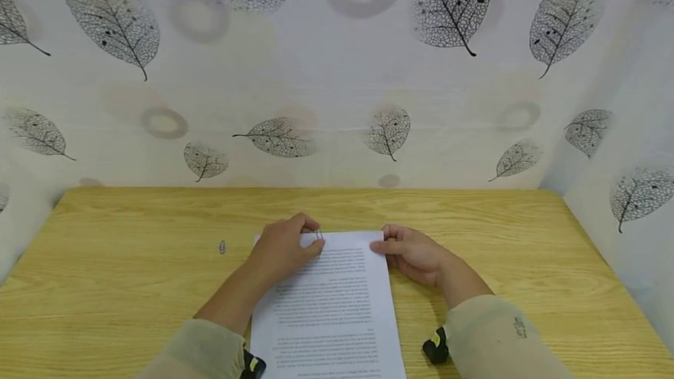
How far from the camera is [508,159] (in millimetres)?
698

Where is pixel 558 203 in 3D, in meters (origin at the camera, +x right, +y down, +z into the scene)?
(0.435, 0.031, 0.733)

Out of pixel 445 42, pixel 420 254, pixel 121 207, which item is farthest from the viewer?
pixel 121 207

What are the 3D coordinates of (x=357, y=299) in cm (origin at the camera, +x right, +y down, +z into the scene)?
(3.1, 18.6, 55.7)

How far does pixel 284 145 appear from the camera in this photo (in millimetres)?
633

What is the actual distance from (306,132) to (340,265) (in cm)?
25.1

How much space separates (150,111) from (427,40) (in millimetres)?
427

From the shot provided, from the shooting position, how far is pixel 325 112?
0.574m

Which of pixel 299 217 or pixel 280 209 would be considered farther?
pixel 280 209

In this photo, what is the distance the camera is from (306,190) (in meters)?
0.726

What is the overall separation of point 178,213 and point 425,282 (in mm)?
454

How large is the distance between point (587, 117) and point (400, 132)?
0.346m

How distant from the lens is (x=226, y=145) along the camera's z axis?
2.030 ft

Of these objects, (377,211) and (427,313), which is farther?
(377,211)

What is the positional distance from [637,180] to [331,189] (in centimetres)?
49.2

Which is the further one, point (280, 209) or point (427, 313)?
point (280, 209)

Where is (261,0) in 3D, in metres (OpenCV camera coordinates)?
(-0.091, -0.254, 0.427)

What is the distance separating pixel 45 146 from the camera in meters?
0.591

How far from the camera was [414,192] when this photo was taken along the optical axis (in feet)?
2.433

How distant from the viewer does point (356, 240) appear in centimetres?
60.8

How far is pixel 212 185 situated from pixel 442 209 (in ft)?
1.494

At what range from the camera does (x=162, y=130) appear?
0.579m

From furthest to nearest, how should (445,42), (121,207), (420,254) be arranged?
1. (121,207)
2. (420,254)
3. (445,42)
